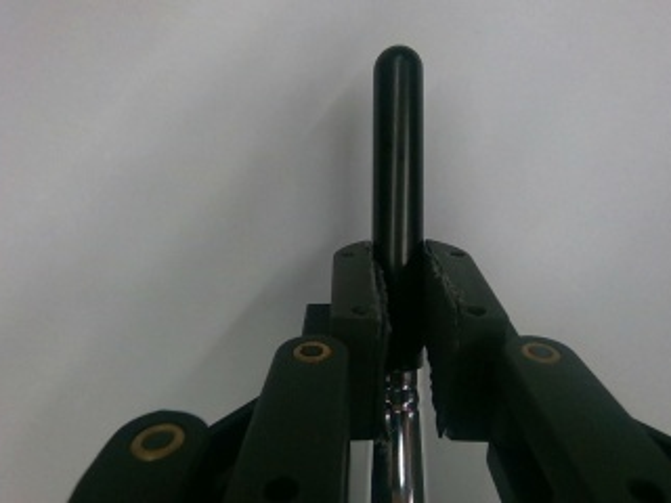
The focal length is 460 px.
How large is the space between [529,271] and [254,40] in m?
0.104

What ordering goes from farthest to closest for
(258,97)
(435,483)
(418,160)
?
(258,97) → (435,483) → (418,160)

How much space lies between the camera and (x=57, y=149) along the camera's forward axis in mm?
141

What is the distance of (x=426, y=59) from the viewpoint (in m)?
0.129

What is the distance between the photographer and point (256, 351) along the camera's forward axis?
0.425ft

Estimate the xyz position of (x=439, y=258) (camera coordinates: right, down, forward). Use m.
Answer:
(0.020, 0.001, 0.087)

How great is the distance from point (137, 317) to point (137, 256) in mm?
18

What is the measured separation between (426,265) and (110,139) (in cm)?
10.6

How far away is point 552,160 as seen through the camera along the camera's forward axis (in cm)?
12.3

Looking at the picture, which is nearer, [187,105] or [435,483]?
[435,483]

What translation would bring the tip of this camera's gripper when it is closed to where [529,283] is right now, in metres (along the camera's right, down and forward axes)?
(0.038, 0.001, 0.009)

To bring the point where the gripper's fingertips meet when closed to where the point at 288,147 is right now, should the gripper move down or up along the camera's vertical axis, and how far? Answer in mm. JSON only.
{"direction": "up", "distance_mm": 37}

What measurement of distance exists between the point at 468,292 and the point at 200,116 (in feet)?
0.323

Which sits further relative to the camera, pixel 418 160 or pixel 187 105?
pixel 187 105

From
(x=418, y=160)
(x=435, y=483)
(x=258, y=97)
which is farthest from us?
(x=258, y=97)

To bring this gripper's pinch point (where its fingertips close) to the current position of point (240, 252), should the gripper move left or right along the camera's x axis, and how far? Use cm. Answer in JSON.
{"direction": "left", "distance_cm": 4.3}

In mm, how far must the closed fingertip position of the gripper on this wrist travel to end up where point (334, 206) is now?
31

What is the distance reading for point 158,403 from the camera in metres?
0.132

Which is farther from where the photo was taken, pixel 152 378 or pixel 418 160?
pixel 152 378

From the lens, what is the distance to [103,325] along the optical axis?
0.445ft

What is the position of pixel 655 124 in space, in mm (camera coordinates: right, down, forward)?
(88, -35, 120)

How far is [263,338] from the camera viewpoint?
130 millimetres

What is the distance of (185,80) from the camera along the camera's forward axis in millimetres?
138

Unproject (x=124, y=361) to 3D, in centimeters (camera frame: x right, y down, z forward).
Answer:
(-6.1, 3.2, 13.4)

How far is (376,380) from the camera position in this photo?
75 mm

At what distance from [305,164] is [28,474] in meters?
0.120
